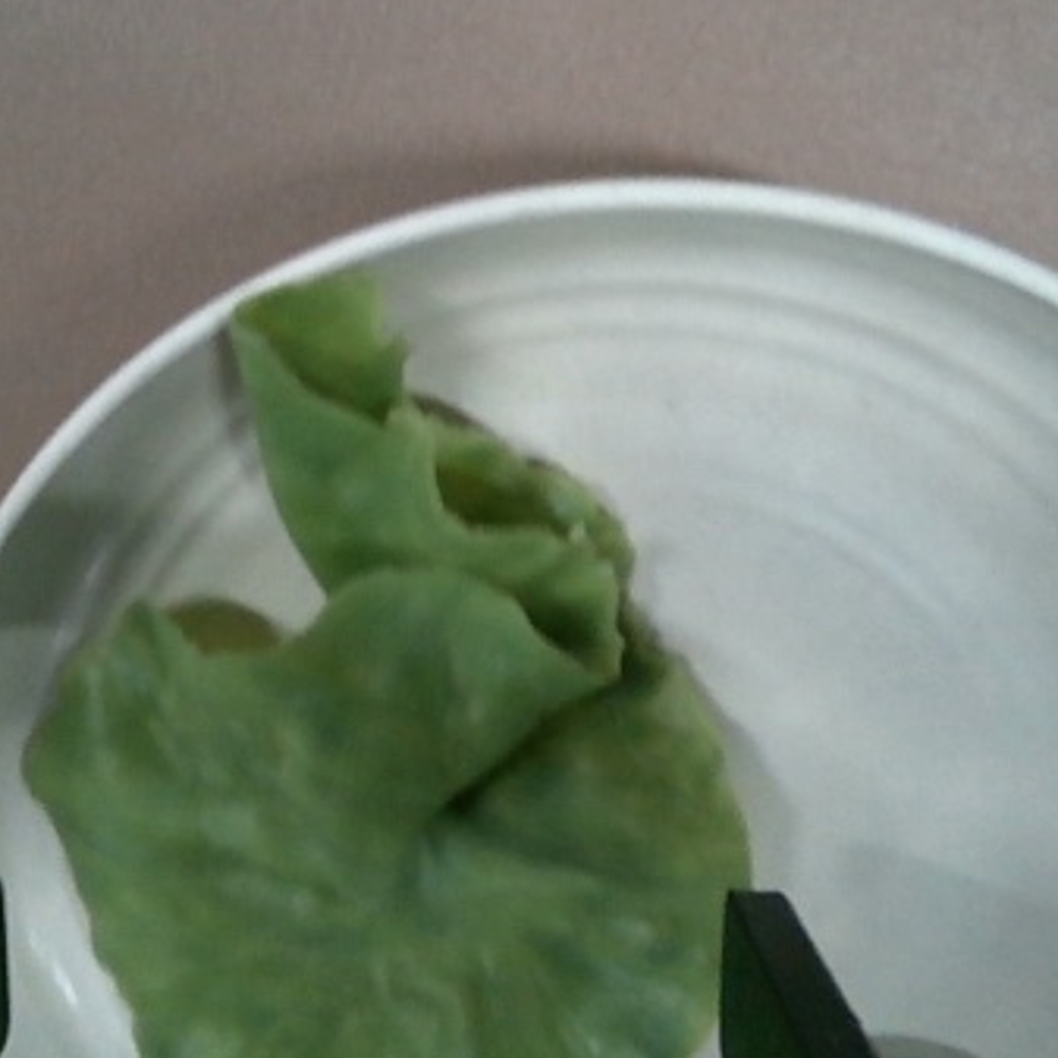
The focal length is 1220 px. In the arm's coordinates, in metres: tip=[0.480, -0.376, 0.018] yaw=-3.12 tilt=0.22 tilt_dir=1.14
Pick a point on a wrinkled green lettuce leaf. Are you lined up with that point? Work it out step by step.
Wrinkled green lettuce leaf: pixel (409, 852)
Where the gripper would land: (376, 908)
Offset right in the picture ~ 0.005 m
Offset up in the picture ~ 0.011 m
Picture right, in the arm's axes = (cos(yaw), sin(yaw)) = (cos(-3.12), sin(-3.12)) = (-1.000, -0.022)
Picture up, in the arm's axes = (-sin(yaw), cos(yaw)) = (0.022, -1.000)
Move = offset right * picture right + offset up * picture up = 0.005 * (-1.000, -0.022) + 0.011 * (0.022, -1.000) = (-0.005, -0.011) m
Target = tip + move = (0.480, -0.376) + (-0.005, -0.011) = (0.475, -0.387) m
Distance to move = sqrt((-0.005)**2 + (-0.011)**2) = 0.012 m
Lined up (within 0.02 m)? 0.012 < 0.02, so yes
